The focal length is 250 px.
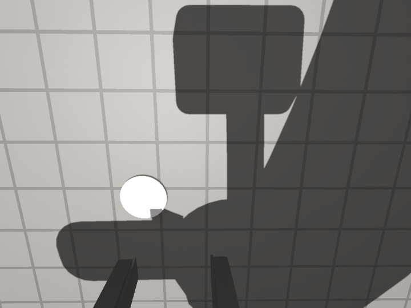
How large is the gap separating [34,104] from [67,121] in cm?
1.6

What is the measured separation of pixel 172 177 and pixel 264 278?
0.081 meters

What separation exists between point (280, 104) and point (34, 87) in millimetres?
113

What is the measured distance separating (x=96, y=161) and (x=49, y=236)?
0.052 metres

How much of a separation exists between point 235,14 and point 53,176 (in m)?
0.116

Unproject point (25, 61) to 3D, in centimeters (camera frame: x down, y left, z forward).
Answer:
(-4.1, 8.0, 11.2)

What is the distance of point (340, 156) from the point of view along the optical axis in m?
0.127

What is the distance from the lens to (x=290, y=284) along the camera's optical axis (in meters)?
0.149

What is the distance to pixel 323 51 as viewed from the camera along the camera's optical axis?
0.369ft

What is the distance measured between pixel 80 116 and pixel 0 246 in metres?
0.089

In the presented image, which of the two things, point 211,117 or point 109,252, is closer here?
point 211,117

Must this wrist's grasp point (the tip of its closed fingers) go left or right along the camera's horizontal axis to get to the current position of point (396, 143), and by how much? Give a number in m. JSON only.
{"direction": "right", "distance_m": 0.106}

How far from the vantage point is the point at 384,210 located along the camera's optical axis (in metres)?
0.136

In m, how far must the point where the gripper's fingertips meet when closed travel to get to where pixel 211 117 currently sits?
0.066

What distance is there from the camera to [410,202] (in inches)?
5.30

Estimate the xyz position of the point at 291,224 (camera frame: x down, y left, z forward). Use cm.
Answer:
(3.8, -4.7, 13.7)

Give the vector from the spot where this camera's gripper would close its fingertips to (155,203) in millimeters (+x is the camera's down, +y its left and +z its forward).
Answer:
(-16, 14, 37)

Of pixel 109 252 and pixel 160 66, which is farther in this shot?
pixel 109 252

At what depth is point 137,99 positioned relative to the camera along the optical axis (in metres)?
0.117

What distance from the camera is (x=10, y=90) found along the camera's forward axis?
0.115 metres

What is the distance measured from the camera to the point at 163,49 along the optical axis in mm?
111

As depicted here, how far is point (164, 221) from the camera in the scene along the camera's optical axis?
0.136 metres

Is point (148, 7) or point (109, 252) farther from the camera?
point (109, 252)

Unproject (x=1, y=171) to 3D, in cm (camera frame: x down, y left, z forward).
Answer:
(0.9, 10.2, 12.6)
